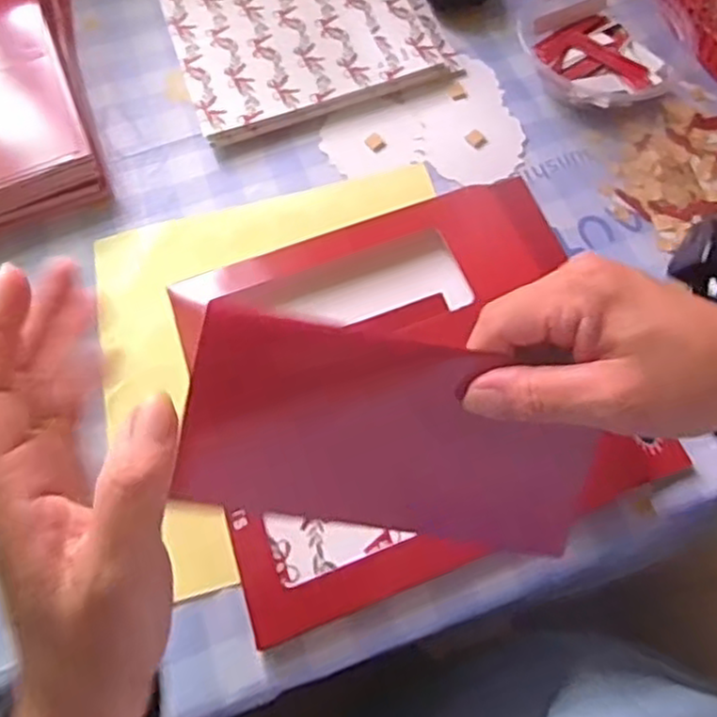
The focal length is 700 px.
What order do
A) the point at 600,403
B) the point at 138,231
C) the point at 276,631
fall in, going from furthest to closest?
the point at 138,231 → the point at 276,631 → the point at 600,403

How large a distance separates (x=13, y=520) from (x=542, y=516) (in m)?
0.207

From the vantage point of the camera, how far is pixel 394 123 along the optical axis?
0.463 m

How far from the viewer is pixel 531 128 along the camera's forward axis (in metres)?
0.459

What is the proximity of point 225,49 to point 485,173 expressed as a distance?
0.681 ft

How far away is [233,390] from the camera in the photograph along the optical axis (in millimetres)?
288

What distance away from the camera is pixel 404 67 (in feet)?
1.511

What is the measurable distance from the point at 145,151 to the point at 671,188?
1.152 ft

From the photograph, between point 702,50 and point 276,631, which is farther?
point 702,50

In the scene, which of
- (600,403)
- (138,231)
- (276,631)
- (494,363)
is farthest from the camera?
(138,231)

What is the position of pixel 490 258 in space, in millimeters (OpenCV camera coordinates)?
(78, -63, 409)

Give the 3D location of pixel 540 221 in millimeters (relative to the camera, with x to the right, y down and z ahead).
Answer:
(116, -90, 435)

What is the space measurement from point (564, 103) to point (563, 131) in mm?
20

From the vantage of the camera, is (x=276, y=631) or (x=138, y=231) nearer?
(x=276, y=631)

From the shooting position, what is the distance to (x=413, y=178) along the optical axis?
449mm

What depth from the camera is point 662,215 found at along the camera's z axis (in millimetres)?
434

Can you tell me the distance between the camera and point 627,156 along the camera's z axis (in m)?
0.452

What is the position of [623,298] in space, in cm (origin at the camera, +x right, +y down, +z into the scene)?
(10.1, -2.6, 26.7)

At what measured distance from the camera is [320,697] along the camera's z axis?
0.597 meters

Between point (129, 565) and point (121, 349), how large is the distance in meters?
0.210

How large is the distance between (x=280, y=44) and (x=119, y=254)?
0.189 metres

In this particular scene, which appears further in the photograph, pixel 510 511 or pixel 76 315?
pixel 510 511

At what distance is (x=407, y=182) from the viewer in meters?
0.448
